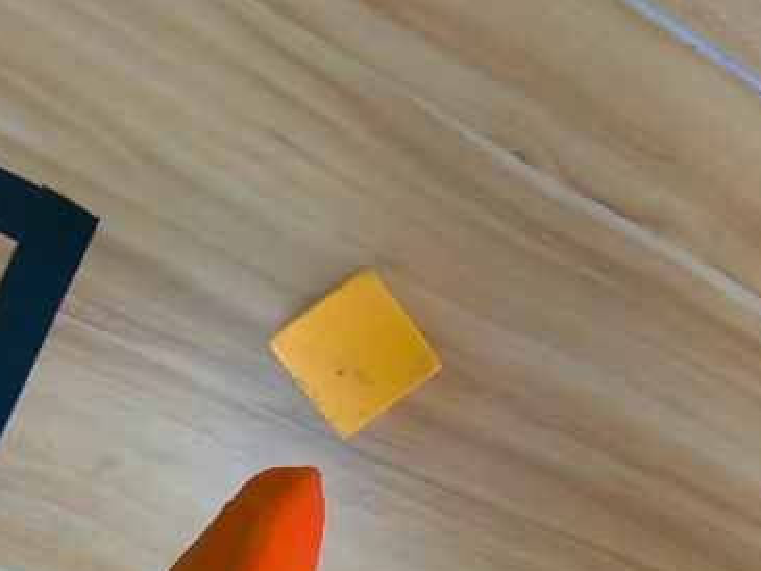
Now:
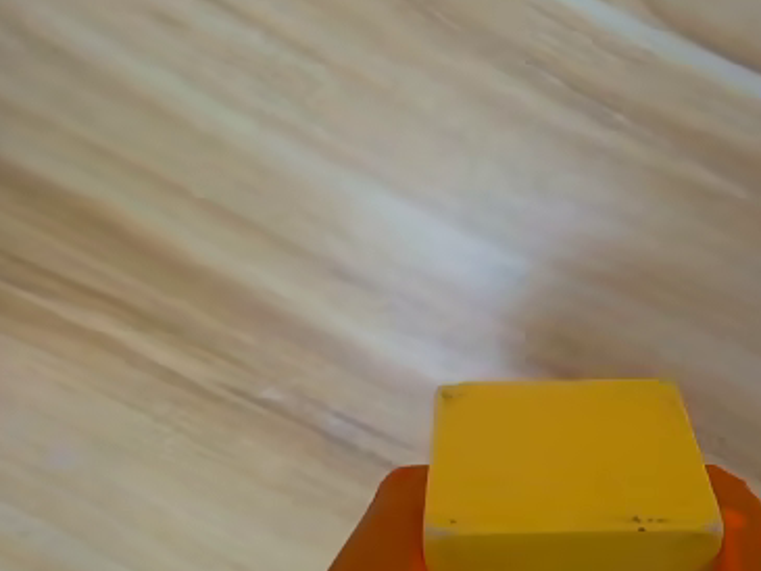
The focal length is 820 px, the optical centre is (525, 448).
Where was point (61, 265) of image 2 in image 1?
[140, 313]
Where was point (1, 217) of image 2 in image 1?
[94, 276]
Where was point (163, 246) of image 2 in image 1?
[227, 303]
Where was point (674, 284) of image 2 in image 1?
[575, 338]
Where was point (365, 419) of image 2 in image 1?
[367, 428]
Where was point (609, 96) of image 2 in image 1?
[540, 224]
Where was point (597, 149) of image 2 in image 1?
[531, 254]
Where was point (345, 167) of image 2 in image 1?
[369, 256]
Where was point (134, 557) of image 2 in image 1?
[163, 544]
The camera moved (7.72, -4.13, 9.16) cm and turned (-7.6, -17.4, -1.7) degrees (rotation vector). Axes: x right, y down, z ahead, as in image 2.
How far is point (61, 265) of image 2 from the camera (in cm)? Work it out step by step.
Match in image 1: (140, 313)
Lens distortion: small
Without the rotation = (140, 313) rotated by (7.6, 17.4, 1.7) degrees = (412, 207)
Parallax in x = 412 − 61 = 351 px
Pixels from centre = 412 − 525 = -113 px
Depth = (focal length × move right − pixels from centre × move ahead) / parallax = (820 × 7.72 − (-113) × 9.16) / 351 = (6330.4 − (-1035.08)) / 351 = 7365.48 / 351 = 21.0 cm
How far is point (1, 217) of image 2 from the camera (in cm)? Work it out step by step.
Match in image 1: (94, 276)
Lens distortion: too large to triangulate
Estimated depth ≈ 20.6 cm
